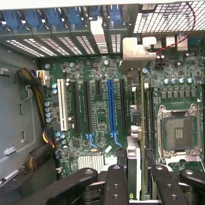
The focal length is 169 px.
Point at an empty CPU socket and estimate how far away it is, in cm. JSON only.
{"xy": [178, 133], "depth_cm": 29.6}
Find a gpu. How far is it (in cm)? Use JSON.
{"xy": [133, 171], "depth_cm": 12.7}
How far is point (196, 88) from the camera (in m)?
0.293
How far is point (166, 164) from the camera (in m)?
0.295
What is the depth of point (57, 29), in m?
0.177
